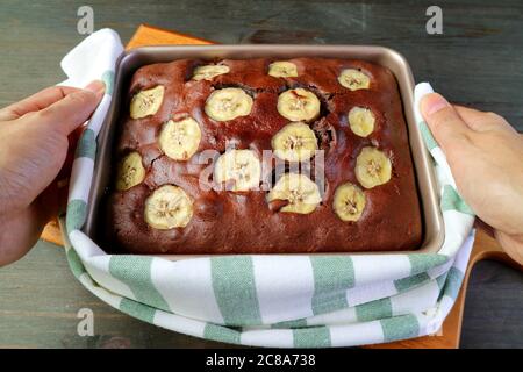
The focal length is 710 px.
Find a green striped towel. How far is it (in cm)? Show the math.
Position in the image: (264, 277)
Endpoints: (65, 217), (445, 312)
Size in the image = sqrt((445 - 65)**2 + (312 - 217)**2) = 392 px
True size ~ 26.9 cm
Depth = focal length * true size / size in the image = 710 * 26.9 / 392 = 48.7 cm
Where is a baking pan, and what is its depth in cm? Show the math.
Position in the image: (271, 51)
Endpoints: (110, 107), (421, 138)
Size in the image = sqrt((421 - 110)**2 + (138 - 107)**2) = 313 px
True size ~ 24.2 cm
Depth = focal length * true size / size in the image = 710 * 24.2 / 313 = 54.9 cm
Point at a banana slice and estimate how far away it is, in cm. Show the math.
Position in the image: (295, 193)
Endpoints: (272, 188), (321, 199)
Size in the image = sqrt((321 - 272)**2 + (199 - 188)**2) = 50 px
True size ~ 3.5 cm
Depth = focal length * true size / size in the image = 710 * 3.5 / 50 = 49.7 cm
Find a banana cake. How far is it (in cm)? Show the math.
Position in the image: (263, 158)
Endpoints: (116, 158), (412, 161)
Size in the image = sqrt((412 - 116)**2 + (161 - 158)**2) = 296 px
True size ~ 21.0 cm
Depth = focal length * true size / size in the image = 710 * 21.0 / 296 = 50.4 cm
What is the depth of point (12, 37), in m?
0.72
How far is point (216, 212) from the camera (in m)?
0.49
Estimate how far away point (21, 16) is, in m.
0.74
